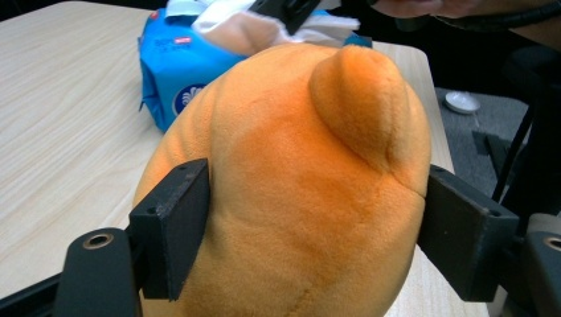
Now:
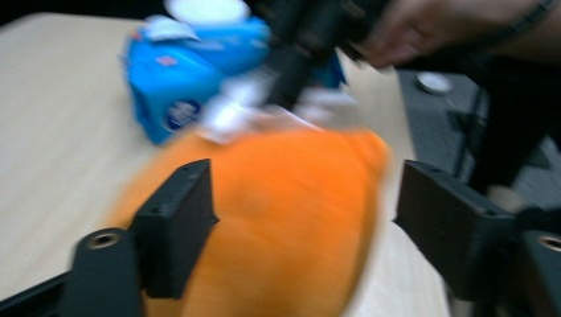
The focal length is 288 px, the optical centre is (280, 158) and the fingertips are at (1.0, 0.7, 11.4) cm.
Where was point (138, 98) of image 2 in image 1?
[149, 78]
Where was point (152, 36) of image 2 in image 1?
[167, 11]
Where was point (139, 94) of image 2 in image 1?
[150, 73]
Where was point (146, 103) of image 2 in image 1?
[156, 84]
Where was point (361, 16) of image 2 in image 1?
out of view
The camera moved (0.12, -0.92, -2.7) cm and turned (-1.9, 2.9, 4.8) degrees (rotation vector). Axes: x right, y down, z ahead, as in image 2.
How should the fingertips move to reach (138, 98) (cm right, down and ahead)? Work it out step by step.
Same point in image 1: (149, 78)
Lens distortion: small
Without the rotation = (149, 78) rotated by (1.9, -2.9, -4.8) degrees = (123, 78)
Shift in y = 78 − 98 = -20 px
Pixels from centre = 78 − 158 = -80 px
Depth = (focal length × move down − pixels from centre × move ahead) ÷ shift = (288 × (-0.92) − (-80) × (-2.7)) ÷ (-20) = (-264.96 − 216) ÷ (-20) = -480.96 ÷ (-20) = 24.0 cm
Right of the camera = (x − centre x) × depth ÷ focal length = (138 − 280) × 24.0 ÷ 288 = -11.8 cm
Down from the camera = (y − centre y) × depth ÷ focal length = (98 − 158) × 24.0 ÷ 288 = -5.0 cm
From the fingertips = (right, down, depth) − fingertips = (-11.8, -5.0, 24.0) − (1.0, 0.7, 11.4) = (-12.8, -5.7, 12.6) cm
Would the fingertips close on that exact spot? no
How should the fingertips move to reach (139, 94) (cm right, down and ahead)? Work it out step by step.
Same point in image 1: (150, 73)
Lens distortion: small
Without the rotation = (150, 73) rotated by (1.9, -2.9, -4.8) degrees = (123, 72)
Shift in y = 72 − 94 = -22 px
Pixels from centre = 72 − 158 = -86 px
Depth = (focal length × move down − pixels from centre × move ahead) ÷ shift = (288 × (-0.92) − (-86) × (-2.7)) ÷ (-22) = (-264.96 − 232.2) ÷ (-22) = -497.16 ÷ (-22) = 22.6 cm
Right of the camera = (x − centre x) × depth ÷ focal length = (139 − 280) × 22.6 ÷ 288 = -11.1 cm
Down from the camera = (y − centre y) × depth ÷ focal length = (94 − 158) × 22.6 ÷ 288 = -5.0 cm
From the fingertips = (right, down, depth) − fingertips = (-11.1, -5.0, 22.6) − (1.0, 0.7, 11.4) = (-12.1, -5.7, 11.2) cm
Would the fingertips close on that exact spot? no
